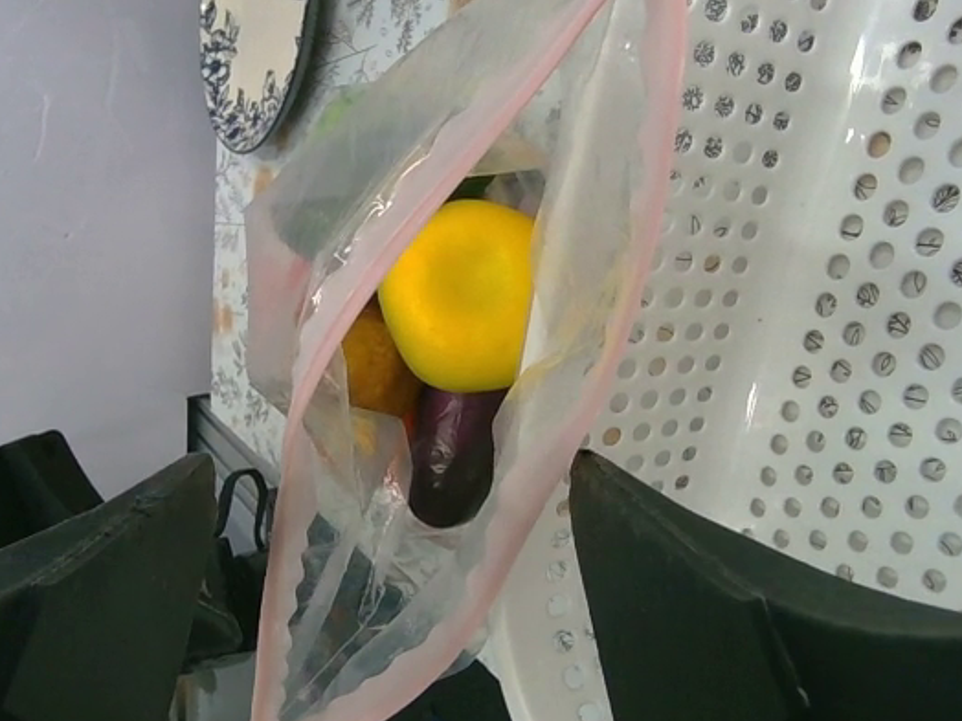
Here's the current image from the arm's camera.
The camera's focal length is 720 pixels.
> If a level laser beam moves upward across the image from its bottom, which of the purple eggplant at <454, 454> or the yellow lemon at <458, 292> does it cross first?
The purple eggplant.
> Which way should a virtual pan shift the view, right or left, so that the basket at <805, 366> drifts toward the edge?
Left.
